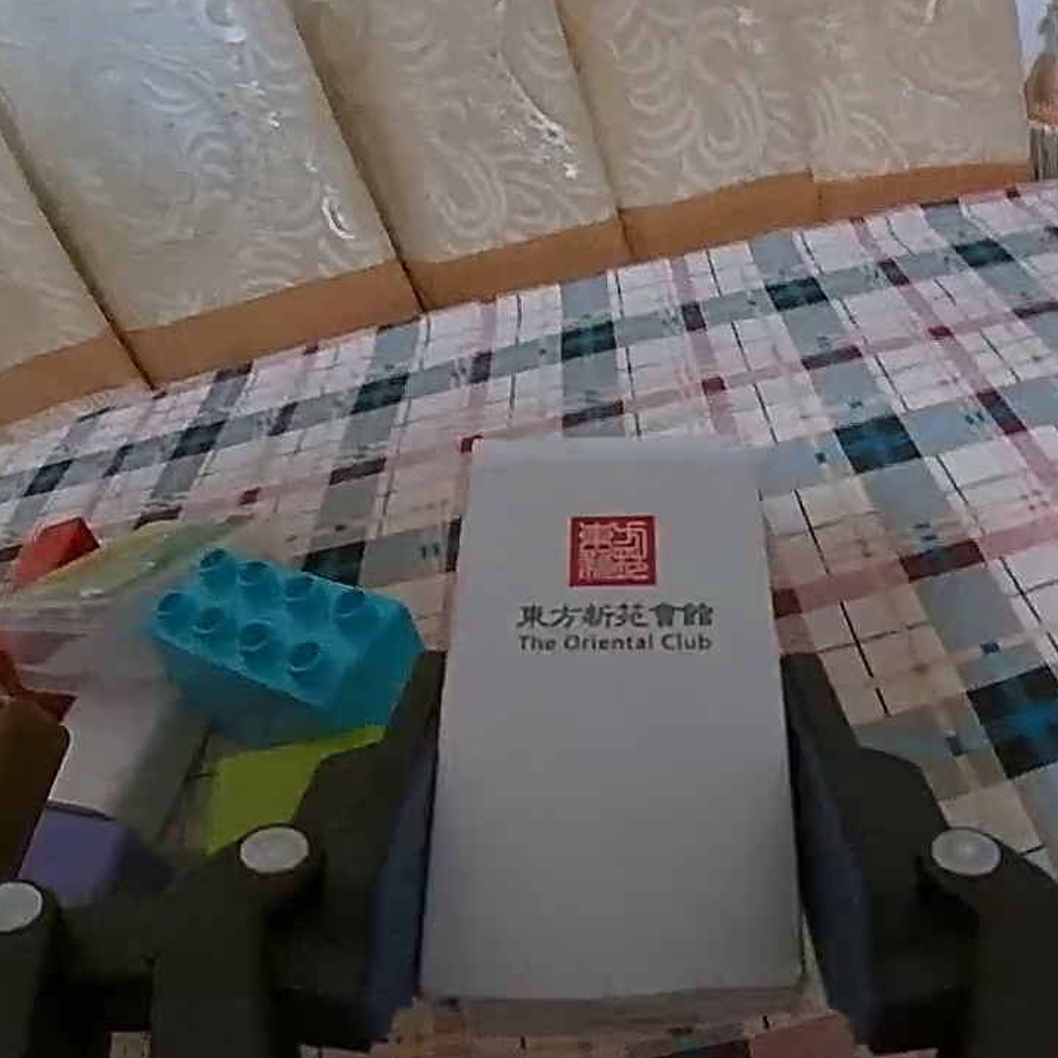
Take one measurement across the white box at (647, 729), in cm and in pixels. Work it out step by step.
Physical size ≈ 4.0 cm
Edges: (440, 733), (784, 727)
Size in the image = √((784 − 440)² + (733 − 727)²) = 344 px
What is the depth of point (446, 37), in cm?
33.7
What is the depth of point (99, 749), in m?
0.189
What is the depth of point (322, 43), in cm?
33.7
